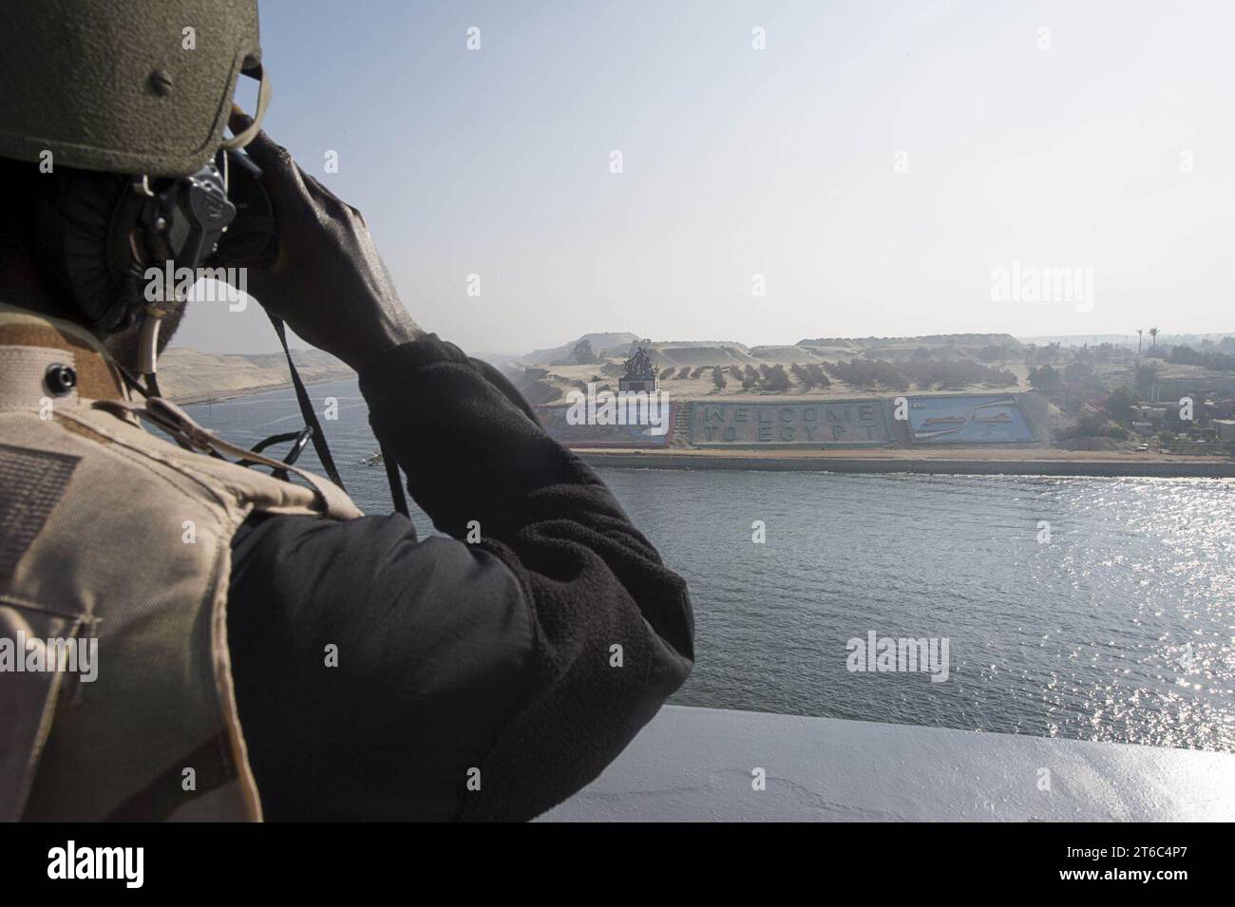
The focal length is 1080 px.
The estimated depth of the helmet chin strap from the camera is 83.7 cm.
